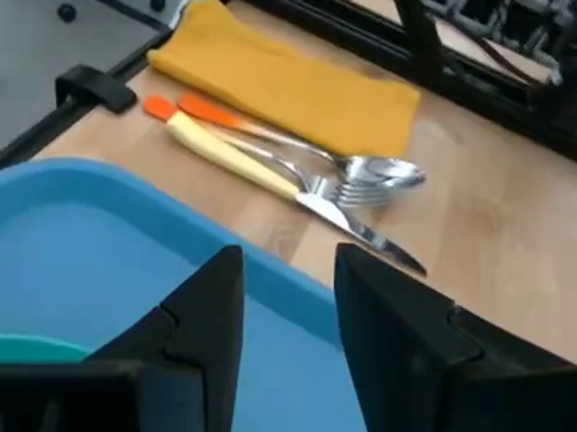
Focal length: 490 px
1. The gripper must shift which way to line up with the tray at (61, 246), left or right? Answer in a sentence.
That's left.
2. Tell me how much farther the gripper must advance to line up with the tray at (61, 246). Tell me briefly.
About 15.8 centimeters, forward only.
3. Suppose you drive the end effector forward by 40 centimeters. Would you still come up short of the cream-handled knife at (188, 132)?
No
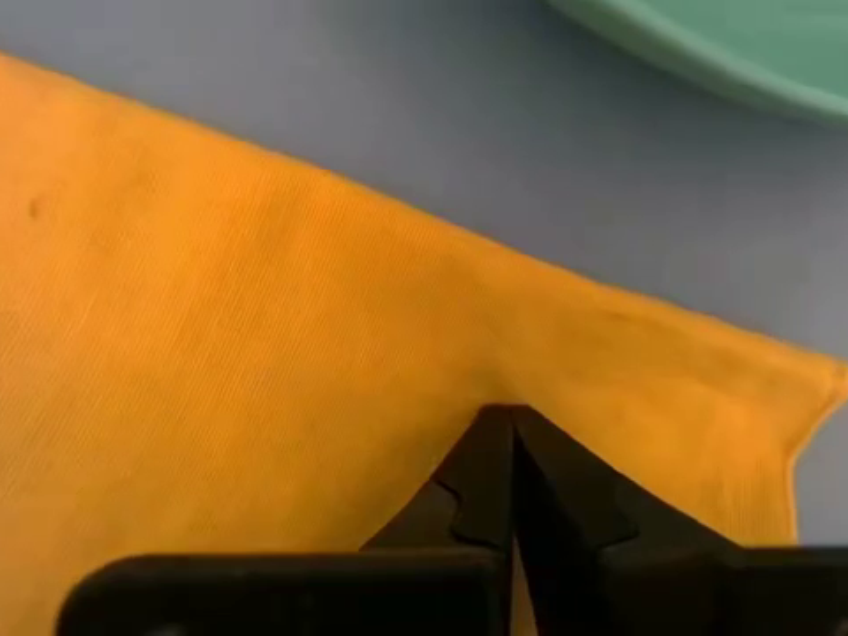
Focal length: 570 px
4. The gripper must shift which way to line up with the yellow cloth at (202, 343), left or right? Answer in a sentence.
That's left.
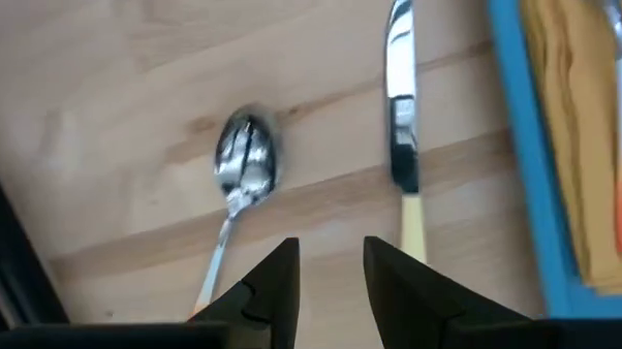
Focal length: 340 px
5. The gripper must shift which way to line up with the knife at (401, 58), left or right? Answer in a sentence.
That's right.
